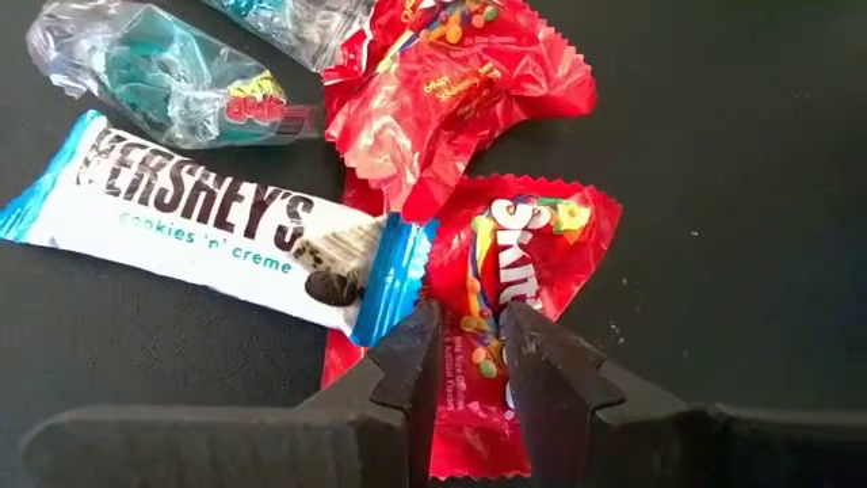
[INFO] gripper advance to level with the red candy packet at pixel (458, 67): 1 inch
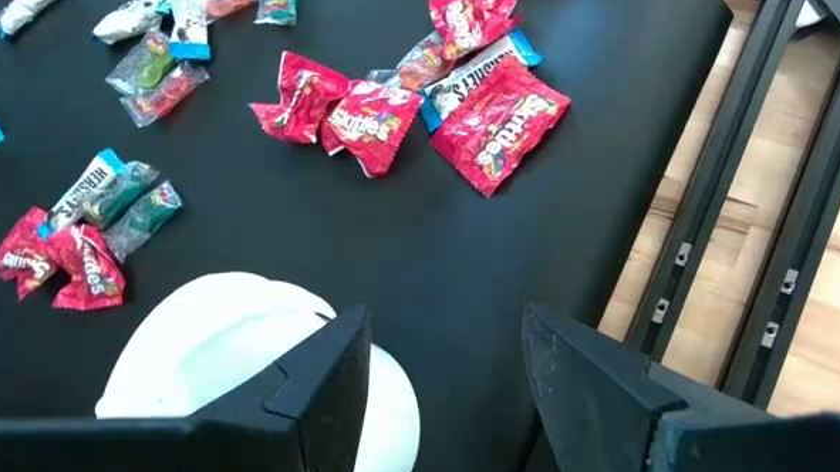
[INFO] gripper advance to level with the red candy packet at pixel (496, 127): 9 inches
